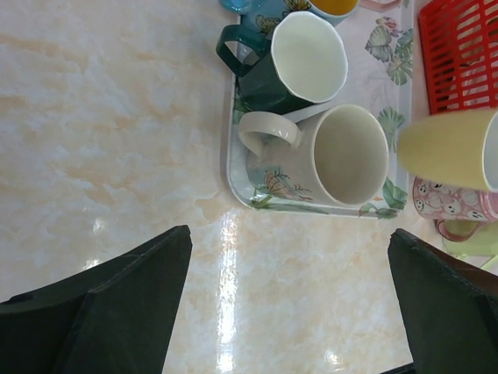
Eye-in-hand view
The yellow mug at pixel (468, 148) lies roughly 25cm from the fingertips.
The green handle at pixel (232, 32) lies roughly 22cm from the fingertips.
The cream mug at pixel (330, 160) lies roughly 24cm from the fingertips.
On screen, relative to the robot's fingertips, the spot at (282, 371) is lower.
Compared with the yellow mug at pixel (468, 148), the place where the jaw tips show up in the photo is lower.
